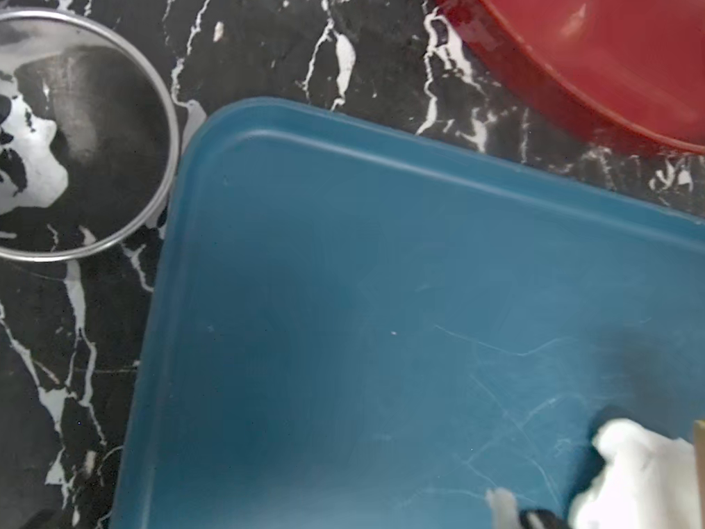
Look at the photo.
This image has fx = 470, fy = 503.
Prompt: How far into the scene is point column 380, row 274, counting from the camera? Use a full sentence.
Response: Point column 380, row 274 is at a depth of 186 mm.

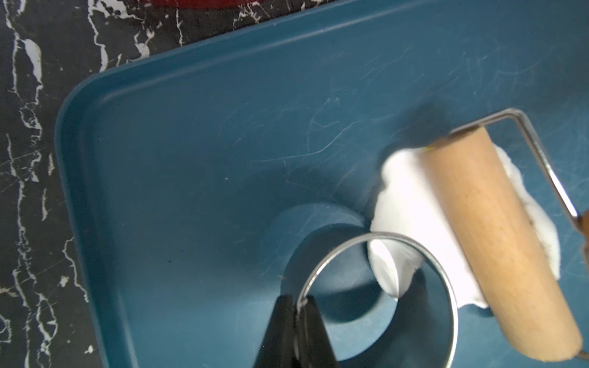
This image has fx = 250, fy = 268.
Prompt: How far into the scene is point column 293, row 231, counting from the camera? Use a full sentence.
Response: Point column 293, row 231 is at a depth of 148 mm.

